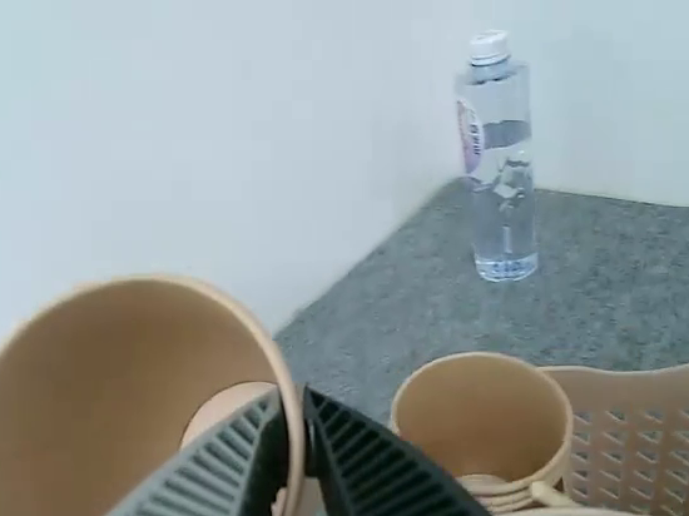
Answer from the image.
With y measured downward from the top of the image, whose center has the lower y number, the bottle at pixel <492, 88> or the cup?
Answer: the bottle
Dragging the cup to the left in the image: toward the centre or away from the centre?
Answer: toward the centre
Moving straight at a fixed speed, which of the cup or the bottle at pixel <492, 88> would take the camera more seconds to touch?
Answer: the bottle
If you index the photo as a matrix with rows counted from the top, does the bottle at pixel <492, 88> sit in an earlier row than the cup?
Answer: yes
